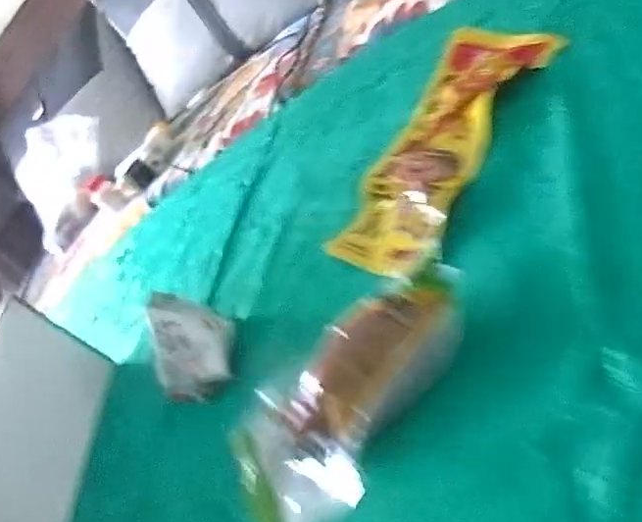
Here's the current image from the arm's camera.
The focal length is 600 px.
[request] Tell me how far into the scene the yellow packet @ (437, 157) sits, measured from the camera.
[reply] ~277 mm
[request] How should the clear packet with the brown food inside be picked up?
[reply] Grip it gently around the middle so that the soft-looking food inside isn't crushed.
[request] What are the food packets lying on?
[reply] They are lying on a bright green cloth or covering.
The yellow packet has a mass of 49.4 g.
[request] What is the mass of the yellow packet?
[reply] The yellow packet has a mass of 49.4 g.
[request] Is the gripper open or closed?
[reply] Can't tell; no fingers clearly visible
